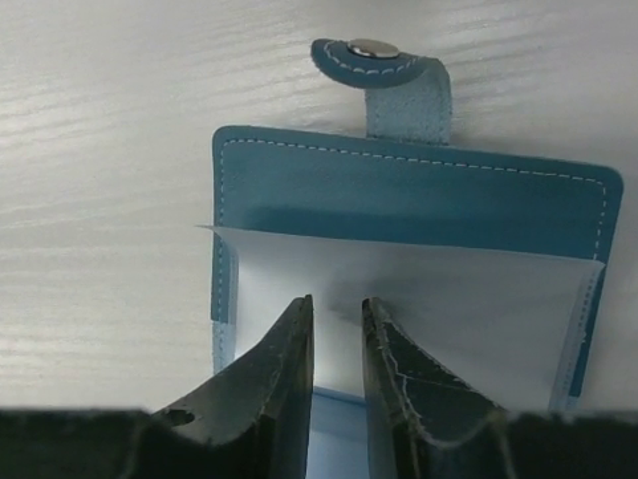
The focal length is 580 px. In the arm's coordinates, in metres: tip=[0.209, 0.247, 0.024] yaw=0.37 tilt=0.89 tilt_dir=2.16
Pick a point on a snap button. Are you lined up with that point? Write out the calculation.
Snap button: at (366, 48)
Spot straight below the gripper: (346, 302)
Error right in the image ~ 0.004 m
Error up in the image ~ 0.071 m
Image right, in the arm's axes = (cos(yaw), sin(yaw)) = (cos(0.37), sin(0.37)) = (0.932, 0.362)
Image up, in the arm's axes = (-sin(yaw), cos(yaw)) = (-0.362, 0.932)
Move = error right * image right + error up * image up = 0.004 * (0.932, 0.362) + 0.071 * (-0.362, 0.932) = (-0.022, 0.068) m
Goal = tip + move = (0.209, 0.247) + (-0.022, 0.068) = (0.187, 0.315) m
Length of the move = sqrt((-0.022)**2 + 0.068**2) = 0.071 m
Lined up (within 0.02 m)? 0.071 >= 0.02, so no
